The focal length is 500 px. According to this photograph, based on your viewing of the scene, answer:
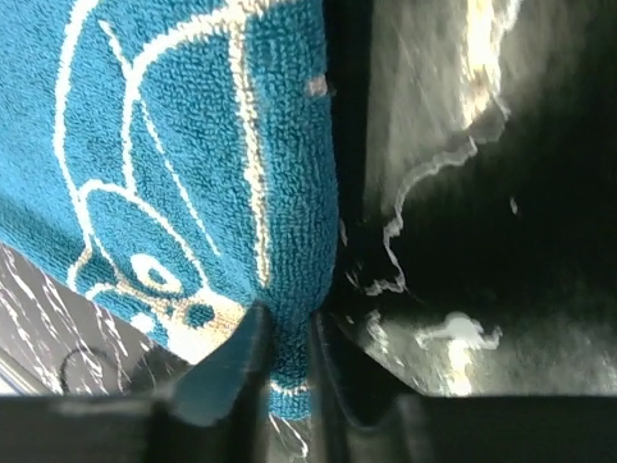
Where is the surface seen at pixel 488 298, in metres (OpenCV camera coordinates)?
(0.039, 0.015, 0.111)

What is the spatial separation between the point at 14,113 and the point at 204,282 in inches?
3.94

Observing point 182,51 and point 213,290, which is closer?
point 182,51

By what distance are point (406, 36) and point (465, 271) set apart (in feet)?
0.167

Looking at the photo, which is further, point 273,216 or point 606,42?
point 273,216

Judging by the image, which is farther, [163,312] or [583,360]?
[163,312]

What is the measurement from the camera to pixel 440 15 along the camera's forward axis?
3.44 inches

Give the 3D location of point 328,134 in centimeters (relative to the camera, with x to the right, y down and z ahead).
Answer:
(0.4, -2.0, 10.7)

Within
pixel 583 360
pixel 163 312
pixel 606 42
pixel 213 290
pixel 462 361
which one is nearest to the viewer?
pixel 606 42

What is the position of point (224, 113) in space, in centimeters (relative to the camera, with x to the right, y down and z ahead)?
(-1.8, -2.5, 10.7)

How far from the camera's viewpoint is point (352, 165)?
4.56 inches

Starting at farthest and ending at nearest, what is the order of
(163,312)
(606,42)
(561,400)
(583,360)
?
1. (163,312)
2. (583,360)
3. (606,42)
4. (561,400)

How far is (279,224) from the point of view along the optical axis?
116mm

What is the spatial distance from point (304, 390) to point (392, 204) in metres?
0.061

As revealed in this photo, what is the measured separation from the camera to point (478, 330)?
0.382 ft

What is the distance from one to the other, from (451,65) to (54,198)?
164mm

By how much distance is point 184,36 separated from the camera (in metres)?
0.103

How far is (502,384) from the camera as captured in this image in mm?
120

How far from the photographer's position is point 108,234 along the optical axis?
0.584 ft

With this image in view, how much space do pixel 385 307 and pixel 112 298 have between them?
4.39 inches

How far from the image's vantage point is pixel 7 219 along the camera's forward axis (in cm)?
23.0

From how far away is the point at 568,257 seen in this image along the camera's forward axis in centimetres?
9.4

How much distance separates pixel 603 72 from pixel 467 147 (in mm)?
25
